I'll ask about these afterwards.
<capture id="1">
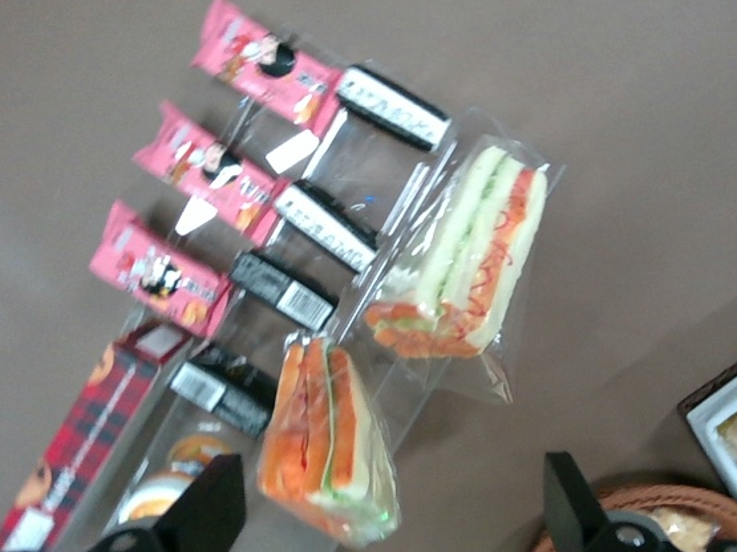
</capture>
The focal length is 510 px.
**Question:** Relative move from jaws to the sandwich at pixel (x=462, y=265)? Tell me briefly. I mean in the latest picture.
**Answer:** Estimate: 3 cm right, 5 cm up and 11 cm forward.

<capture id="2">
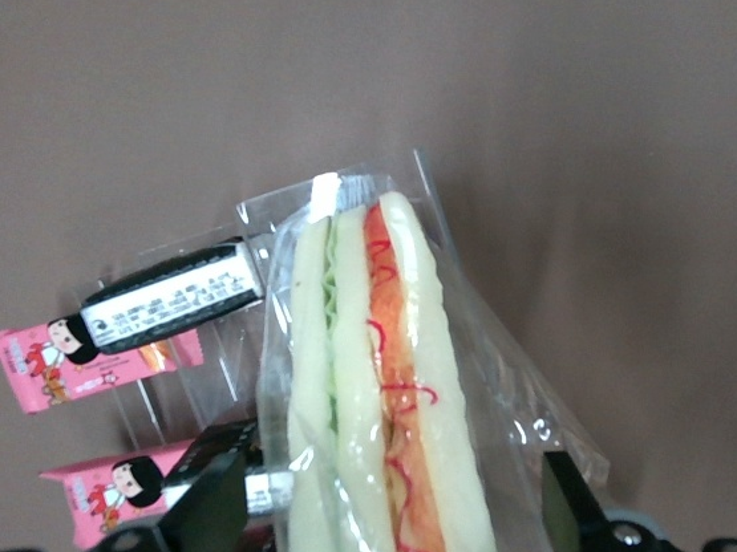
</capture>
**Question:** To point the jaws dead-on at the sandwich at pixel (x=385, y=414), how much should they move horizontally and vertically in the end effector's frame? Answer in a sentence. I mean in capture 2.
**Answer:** Move the gripper 0 cm left and 2 cm up.

